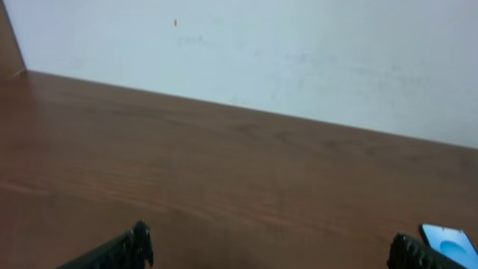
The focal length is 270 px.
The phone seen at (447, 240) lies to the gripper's right.
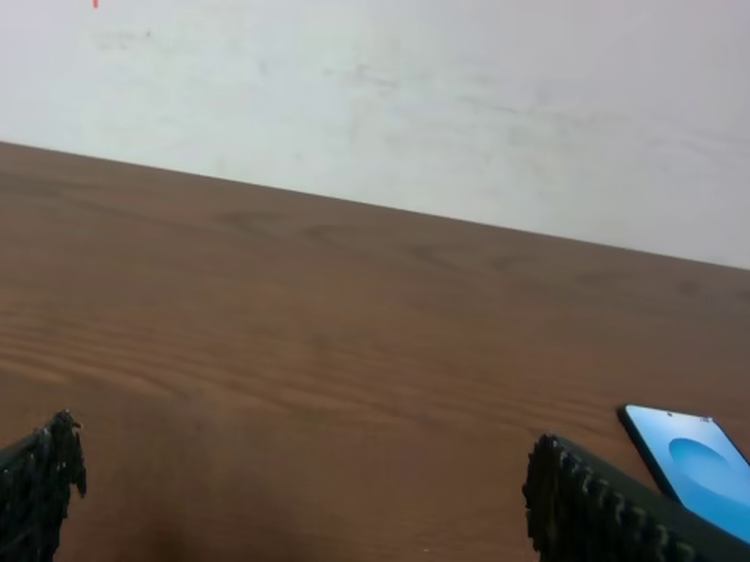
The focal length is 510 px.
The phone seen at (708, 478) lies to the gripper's right.
